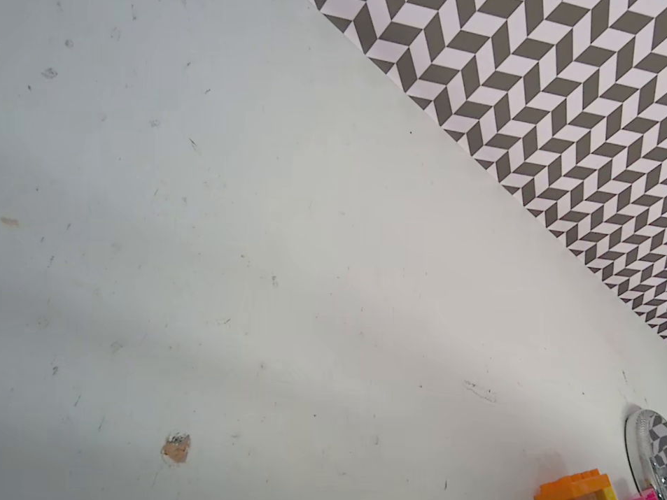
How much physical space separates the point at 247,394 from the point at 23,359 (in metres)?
0.078

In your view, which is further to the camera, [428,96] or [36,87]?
[428,96]

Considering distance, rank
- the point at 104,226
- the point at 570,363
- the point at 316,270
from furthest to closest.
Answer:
the point at 570,363 > the point at 316,270 > the point at 104,226

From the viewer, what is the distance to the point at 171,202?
0.840 feet

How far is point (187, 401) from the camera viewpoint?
20.4 cm

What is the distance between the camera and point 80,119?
0.255m

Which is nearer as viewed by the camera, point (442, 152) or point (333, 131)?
point (333, 131)

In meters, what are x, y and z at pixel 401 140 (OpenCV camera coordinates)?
(0.066, -0.089, 0.440)

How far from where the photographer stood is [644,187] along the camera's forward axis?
0.538 metres

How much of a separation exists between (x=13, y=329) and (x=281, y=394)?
0.099 m

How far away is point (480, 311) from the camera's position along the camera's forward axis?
14.89 inches

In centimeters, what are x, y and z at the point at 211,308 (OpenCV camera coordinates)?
(-5.4, 2.8, 23.5)

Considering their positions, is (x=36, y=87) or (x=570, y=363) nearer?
(x=36, y=87)

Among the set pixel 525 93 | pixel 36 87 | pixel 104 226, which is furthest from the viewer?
pixel 525 93

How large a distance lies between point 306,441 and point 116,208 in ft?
0.420

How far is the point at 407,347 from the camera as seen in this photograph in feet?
0.989

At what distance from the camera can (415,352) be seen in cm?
30.1

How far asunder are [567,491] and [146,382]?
264 mm

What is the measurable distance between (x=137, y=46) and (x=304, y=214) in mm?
114

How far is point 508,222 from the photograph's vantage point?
504mm

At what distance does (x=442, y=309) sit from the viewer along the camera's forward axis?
0.347 m

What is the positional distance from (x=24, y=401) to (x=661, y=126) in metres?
0.591

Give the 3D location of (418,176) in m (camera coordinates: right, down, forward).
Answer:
(0.080, -0.059, 0.426)
